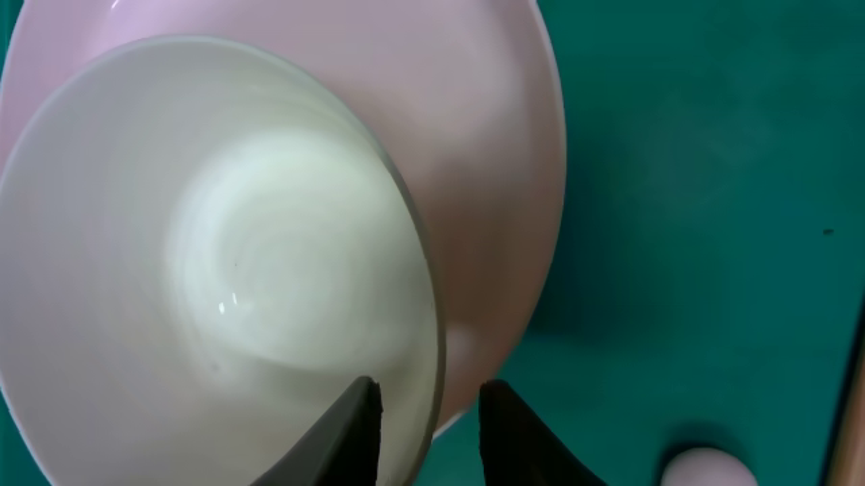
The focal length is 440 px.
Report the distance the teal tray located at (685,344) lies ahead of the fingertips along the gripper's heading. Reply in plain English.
The fingertips would come level with the teal tray located at (685,344) after a forward move of 0.9 inches.
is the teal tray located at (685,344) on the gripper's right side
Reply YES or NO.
YES
